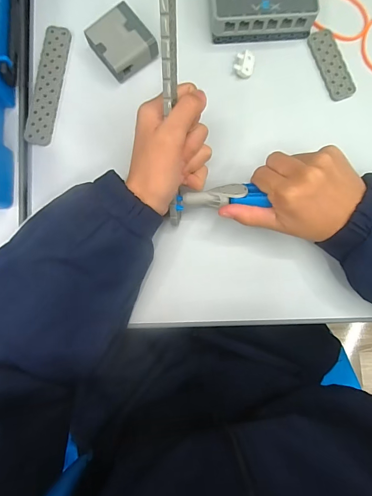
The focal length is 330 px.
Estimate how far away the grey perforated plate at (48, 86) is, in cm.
33.5
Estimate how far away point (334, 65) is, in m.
0.335
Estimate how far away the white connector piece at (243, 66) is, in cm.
33.5
